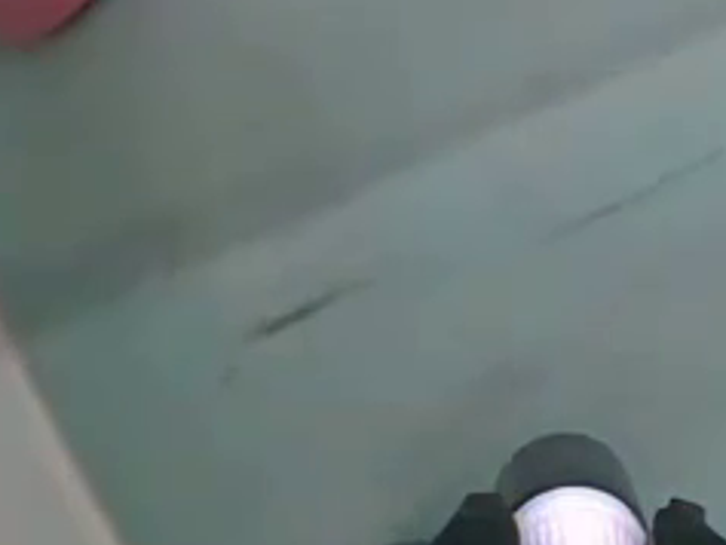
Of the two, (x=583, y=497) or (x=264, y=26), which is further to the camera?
(x=264, y=26)

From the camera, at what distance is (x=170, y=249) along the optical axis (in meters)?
0.142

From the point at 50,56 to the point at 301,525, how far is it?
0.235 ft

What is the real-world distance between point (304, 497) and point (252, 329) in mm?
25

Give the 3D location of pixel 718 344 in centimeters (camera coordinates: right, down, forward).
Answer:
(4.9, 1.0, 13.1)

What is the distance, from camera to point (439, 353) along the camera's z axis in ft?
0.450

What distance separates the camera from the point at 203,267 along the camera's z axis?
0.464ft

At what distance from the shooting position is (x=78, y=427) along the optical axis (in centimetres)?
14.6

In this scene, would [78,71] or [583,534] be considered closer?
[583,534]

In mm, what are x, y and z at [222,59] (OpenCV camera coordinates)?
(-18, -28, 139)

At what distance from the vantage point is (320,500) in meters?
0.141

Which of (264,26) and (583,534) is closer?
(583,534)

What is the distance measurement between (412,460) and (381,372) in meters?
0.013

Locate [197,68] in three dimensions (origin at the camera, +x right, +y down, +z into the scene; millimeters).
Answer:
(-21, -26, 140)

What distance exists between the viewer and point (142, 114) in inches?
5.56

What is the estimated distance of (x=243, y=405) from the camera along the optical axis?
14.2cm

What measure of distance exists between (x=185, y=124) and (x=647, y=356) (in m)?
0.070

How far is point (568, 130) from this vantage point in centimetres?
13.3

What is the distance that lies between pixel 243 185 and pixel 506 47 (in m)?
0.040

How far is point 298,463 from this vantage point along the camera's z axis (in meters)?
0.141
